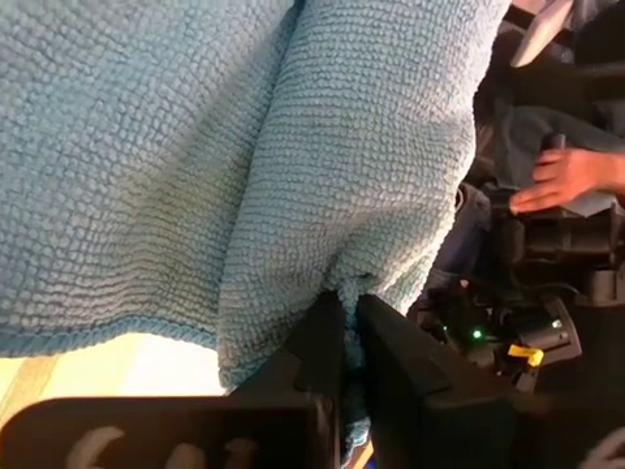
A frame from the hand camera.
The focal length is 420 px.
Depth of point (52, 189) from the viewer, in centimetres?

I'd say 7.3 centimetres.

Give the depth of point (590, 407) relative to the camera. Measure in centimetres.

Roughly 3.4 centimetres from the viewpoint.

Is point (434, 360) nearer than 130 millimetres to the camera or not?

Yes

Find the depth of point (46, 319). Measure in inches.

3.1 inches from the camera.

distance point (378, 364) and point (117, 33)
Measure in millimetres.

About 76 millimetres apart.

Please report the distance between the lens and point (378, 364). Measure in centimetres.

It's 7.8 centimetres away.

